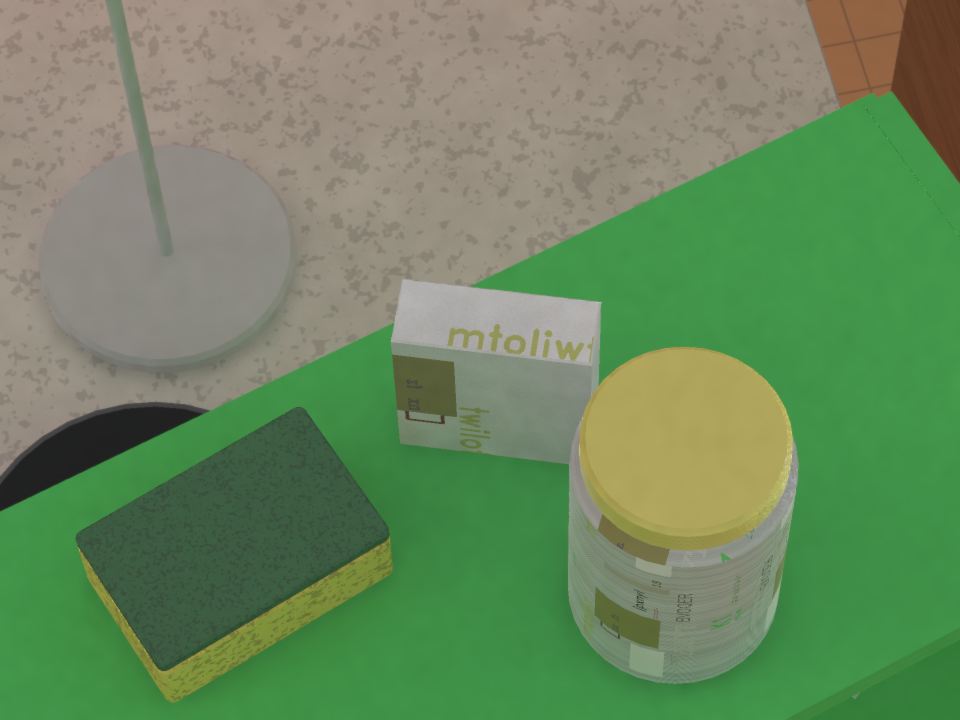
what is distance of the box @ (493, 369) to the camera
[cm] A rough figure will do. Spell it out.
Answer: one hundred thirteen centimetres
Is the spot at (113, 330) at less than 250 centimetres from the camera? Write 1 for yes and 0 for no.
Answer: 1
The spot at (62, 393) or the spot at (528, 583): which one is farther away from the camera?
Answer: the spot at (62, 393)
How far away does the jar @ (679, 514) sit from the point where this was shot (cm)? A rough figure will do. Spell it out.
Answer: one hundred three centimetres
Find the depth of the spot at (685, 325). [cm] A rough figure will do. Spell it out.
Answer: one hundred twenty-two centimetres
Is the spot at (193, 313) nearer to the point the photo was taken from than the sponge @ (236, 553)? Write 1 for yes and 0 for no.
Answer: 0
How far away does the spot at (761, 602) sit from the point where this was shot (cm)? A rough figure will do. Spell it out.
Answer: one hundred ten centimetres
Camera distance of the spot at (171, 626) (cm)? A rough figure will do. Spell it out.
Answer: one hundred twelve centimetres
